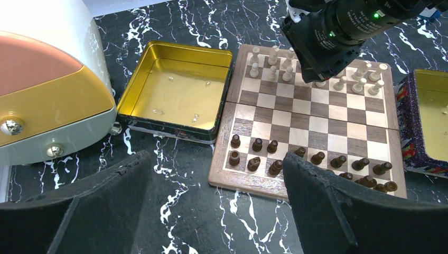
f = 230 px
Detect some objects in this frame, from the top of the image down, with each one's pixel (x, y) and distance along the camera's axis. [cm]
light wooden chess piece: [254, 59]; 43.1 cm
light wooden chess piece: [254, 72]; 41.9 cm
light wooden chess piece: [375, 76]; 40.9 cm
light wooden chess piece: [357, 88]; 39.8 cm
light wooden chess piece: [374, 90]; 39.3 cm
wooden chessboard: [262, 120]; 38.6 cm
dark brown chess piece: [235, 142]; 35.6 cm
dark brown chess piece: [257, 145]; 34.8 cm
dark brown chess piece: [271, 148]; 35.2 cm
dark brown chess piece: [234, 157]; 32.9 cm
dark brown chess piece: [337, 162]; 33.5 cm
dark brown chess piece: [253, 164]; 32.3 cm
dark brown chess piece: [358, 165]; 33.5 cm
dark brown chess piece: [276, 167]; 32.4 cm
dark brown chess piece: [381, 169]; 33.0 cm

